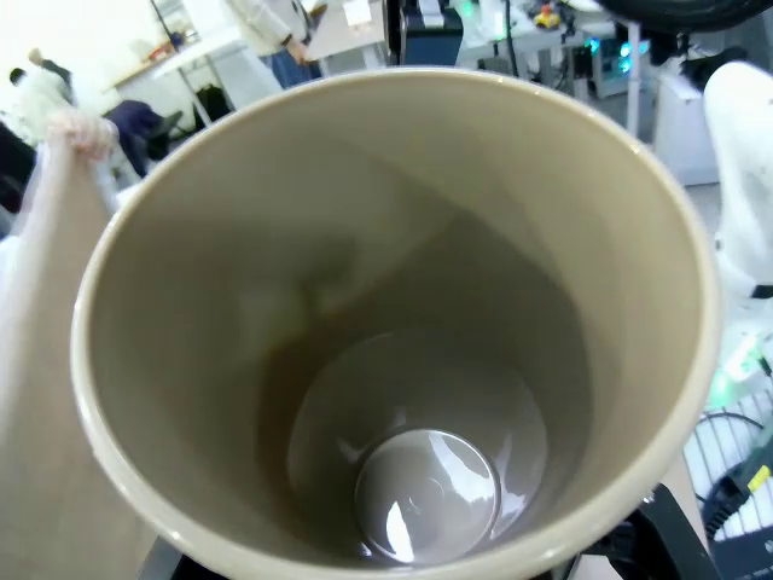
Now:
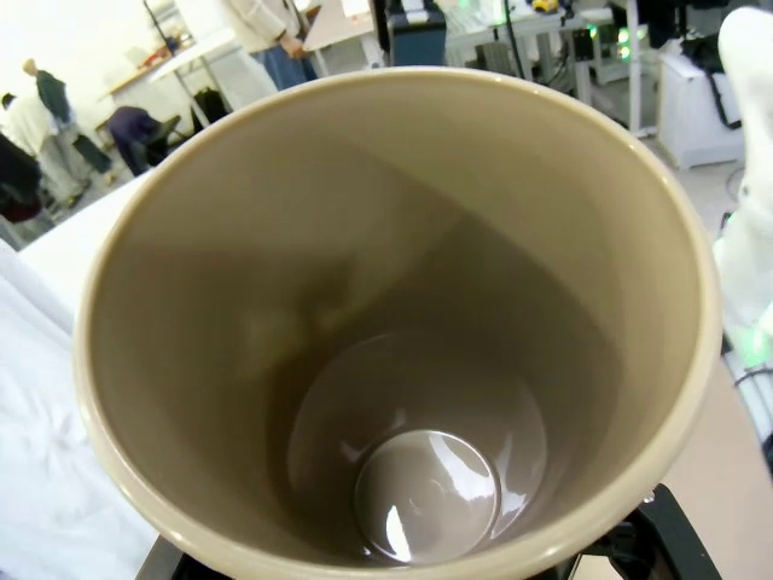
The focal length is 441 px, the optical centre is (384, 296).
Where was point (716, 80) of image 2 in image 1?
hidden
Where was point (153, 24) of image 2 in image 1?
[158, 18]
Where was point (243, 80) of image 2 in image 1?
[247, 79]
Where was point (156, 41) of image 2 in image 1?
[160, 36]
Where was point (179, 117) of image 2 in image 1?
[181, 113]
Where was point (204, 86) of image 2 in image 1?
[207, 83]
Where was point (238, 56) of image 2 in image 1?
[243, 55]
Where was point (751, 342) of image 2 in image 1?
[715, 386]
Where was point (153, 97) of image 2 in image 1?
[157, 92]
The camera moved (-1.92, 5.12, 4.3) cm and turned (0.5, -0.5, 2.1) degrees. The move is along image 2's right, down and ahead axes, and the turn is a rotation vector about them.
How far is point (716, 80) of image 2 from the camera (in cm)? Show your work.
In image 1: hidden, so can't triangulate
Depth by eye ≈ 128.3 cm
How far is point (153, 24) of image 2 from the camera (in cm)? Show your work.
In image 1: (158, 18)
Lens distortion: too large to triangulate
Depth by eye ≈ 369.6 cm
